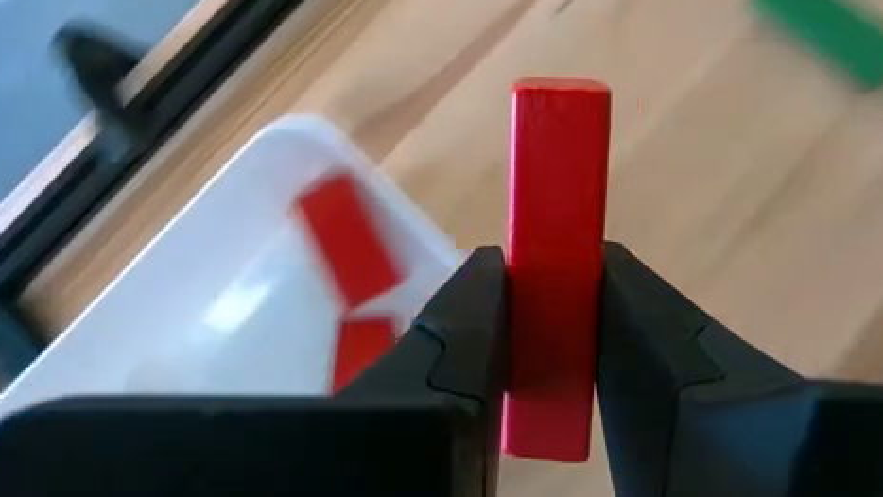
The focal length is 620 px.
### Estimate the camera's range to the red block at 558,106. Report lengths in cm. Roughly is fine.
around 9 centimeters

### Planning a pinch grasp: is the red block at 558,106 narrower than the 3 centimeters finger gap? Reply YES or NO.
YES

